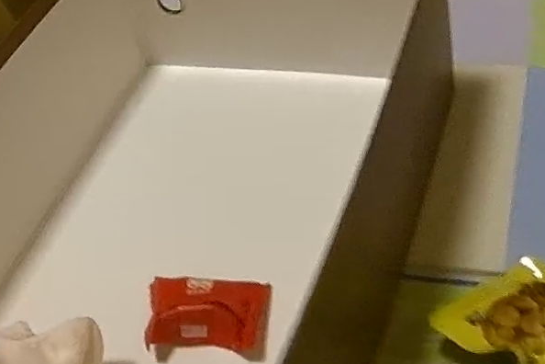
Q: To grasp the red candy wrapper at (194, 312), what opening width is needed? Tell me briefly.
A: Around 3.4 cm, I'd say.
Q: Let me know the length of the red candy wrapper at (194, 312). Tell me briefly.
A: I'd say 6.0 cm.
